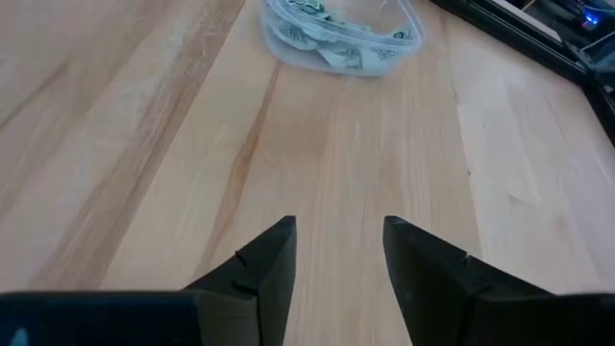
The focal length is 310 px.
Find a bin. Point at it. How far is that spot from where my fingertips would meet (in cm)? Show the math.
Where the fingertips would meet: pixel (341, 228), depth: about 10.9 cm
Bin: pixel (335, 35), depth: about 24.7 cm
Ahead = object depth - fingertip depth = 24.7 - 10.9 = 13.8 cm
Right of the fingertips: about 0.9 cm
Down from the fingertips: about -12.9 cm
Distance = sqrt(ahead^2 + right^2 + down^2) = sqrt(13.8^2 + 0.9^2 + (-12.9)^2) = 18.9 cm
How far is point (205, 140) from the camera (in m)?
0.19
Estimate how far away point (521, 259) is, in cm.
25.0
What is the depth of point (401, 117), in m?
0.28
